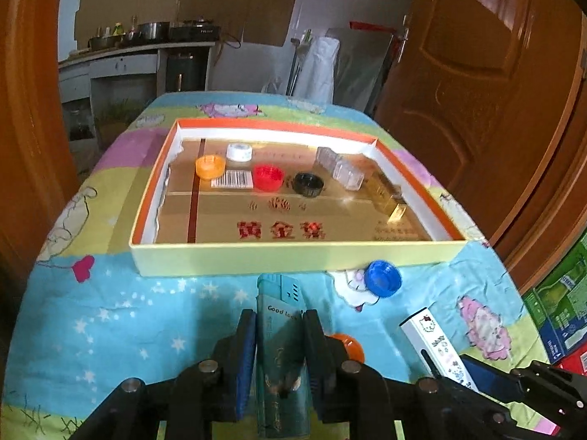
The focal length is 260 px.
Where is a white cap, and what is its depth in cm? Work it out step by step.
Location: (238, 151)
Endpoints: (226, 151), (252, 153)
Size in the image = sqrt((252 - 226)**2 + (153 - 151)**2) = 26 px
True size ~ 3.0 cm
Distance from the camera = focal length * true size / size in the image = 260 * 3.0 / 26 = 30.0 cm
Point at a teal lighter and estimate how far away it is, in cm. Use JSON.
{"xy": [282, 387], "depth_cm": 9.9}
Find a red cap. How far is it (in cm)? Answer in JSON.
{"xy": [268, 178], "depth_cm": 25.2}
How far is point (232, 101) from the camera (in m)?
0.474
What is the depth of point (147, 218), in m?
0.179
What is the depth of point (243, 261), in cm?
17.0
